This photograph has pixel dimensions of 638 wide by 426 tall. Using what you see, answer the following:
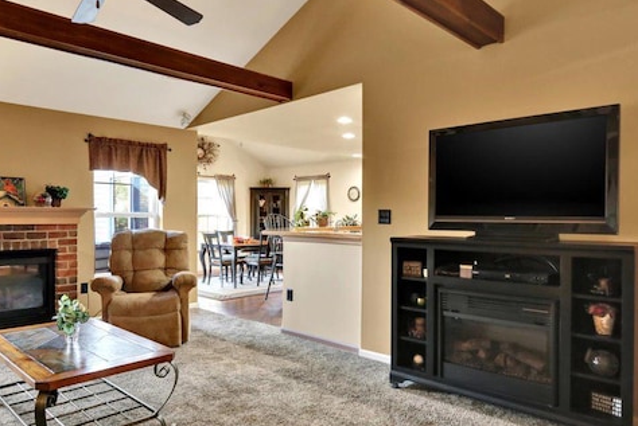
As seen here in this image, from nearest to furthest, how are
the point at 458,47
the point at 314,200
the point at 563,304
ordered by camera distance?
1. the point at 563,304
2. the point at 458,47
3. the point at 314,200

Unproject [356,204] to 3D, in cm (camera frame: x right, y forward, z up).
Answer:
(75, 987, 16)

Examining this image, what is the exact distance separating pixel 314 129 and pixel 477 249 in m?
3.65

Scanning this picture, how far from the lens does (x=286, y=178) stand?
433 inches

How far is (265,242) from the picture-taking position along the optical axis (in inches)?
333

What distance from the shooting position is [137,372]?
335cm

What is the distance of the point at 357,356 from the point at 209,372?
49.5 inches

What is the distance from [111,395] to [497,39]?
134 inches

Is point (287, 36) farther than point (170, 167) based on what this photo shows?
No

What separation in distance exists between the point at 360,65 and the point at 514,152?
1.62m

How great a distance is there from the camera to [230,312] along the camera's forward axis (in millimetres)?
5606

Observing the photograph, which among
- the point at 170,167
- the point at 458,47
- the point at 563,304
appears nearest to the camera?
the point at 563,304

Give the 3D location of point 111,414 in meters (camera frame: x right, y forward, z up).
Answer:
(-1.19, 2.53, -1.15)

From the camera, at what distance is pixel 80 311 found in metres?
2.66

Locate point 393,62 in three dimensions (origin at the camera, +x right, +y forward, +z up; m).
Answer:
(0.57, 3.77, 1.18)

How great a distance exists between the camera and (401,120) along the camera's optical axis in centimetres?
372

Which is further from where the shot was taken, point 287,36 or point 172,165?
point 172,165

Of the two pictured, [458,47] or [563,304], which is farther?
[458,47]

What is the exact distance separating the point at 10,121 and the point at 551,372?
493 cm

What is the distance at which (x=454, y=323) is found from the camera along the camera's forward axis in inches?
119

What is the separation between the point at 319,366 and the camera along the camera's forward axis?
143 inches

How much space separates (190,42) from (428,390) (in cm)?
366

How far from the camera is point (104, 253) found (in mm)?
5385
